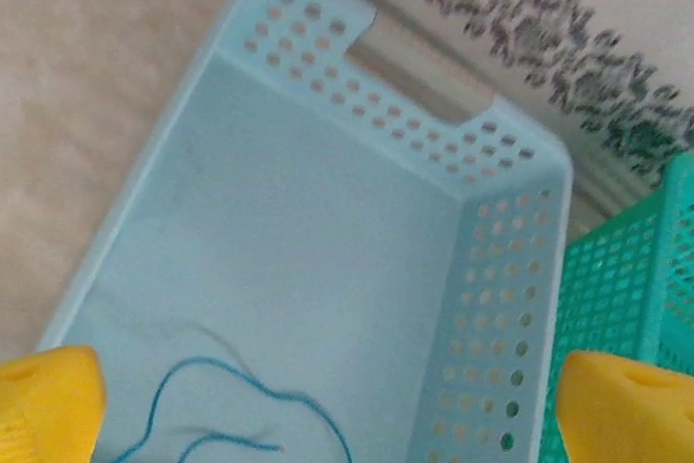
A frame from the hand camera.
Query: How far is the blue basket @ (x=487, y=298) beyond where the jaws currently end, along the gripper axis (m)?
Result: 0.182 meters
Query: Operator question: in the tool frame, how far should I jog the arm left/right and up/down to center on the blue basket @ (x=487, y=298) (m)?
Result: 0.090 meters to the right and 0.127 meters down
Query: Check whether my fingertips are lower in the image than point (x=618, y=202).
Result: yes
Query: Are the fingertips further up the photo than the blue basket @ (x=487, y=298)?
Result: no
